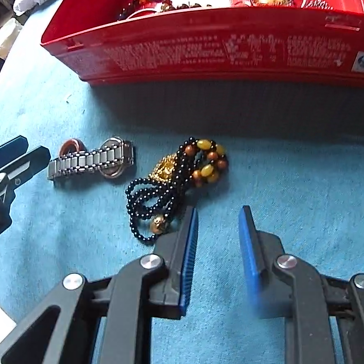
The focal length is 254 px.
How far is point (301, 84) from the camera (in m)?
0.159
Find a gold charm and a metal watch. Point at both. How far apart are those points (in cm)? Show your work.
Gold charm: pixel (164, 169), depth ≈ 16.2 cm
Metal watch: pixel (96, 158), depth ≈ 17.3 cm
Gap across the image ≈ 5.6 cm
Depth gap = 17.3 − 16.2 = 1.1 cm
Straight-line distance = √(gap across the image² + depth gap²) = √(5.6² + 1.1²) = 5.7 cm
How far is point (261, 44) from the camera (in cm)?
12.9
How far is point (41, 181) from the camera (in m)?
0.196
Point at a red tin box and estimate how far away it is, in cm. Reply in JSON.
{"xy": [237, 55], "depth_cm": 14.3}
